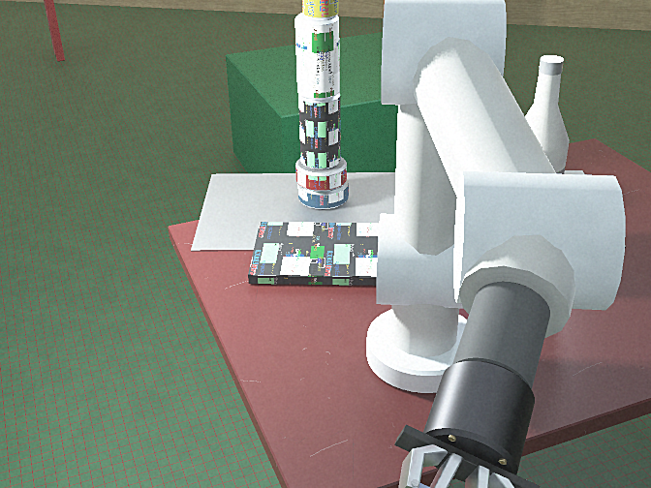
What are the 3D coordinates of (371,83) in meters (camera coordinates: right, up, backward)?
(0.144, 0.502, -2.538)

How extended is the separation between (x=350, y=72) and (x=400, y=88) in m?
1.878

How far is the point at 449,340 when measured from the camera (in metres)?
0.977

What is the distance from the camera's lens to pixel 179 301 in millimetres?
2213

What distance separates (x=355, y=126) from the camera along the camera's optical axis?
8.004ft

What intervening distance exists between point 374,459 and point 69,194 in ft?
6.943

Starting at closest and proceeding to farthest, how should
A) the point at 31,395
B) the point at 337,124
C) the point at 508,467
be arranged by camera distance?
the point at 508,467
the point at 337,124
the point at 31,395

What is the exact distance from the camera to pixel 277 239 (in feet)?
4.071

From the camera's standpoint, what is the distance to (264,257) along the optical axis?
1.200 meters

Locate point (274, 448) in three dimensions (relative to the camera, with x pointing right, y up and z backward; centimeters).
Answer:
(-5.7, -22.8, -90.1)

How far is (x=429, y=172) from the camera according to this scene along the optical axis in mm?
848

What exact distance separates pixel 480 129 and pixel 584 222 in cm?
13.4

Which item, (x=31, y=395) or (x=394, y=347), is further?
(x=31, y=395)

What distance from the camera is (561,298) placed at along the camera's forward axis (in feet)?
1.908

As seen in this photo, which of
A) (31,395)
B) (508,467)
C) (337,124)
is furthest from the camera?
(31,395)

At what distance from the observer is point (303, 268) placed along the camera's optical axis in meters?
1.172

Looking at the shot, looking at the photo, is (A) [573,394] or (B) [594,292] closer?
(B) [594,292]

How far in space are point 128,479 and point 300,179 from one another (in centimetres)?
78.8

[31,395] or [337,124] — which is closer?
[337,124]

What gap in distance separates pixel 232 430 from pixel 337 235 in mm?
733

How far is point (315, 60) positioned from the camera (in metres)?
1.211

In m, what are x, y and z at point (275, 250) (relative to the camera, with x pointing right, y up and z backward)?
(-0.075, -0.009, -1.215)

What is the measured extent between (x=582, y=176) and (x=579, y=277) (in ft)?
0.267
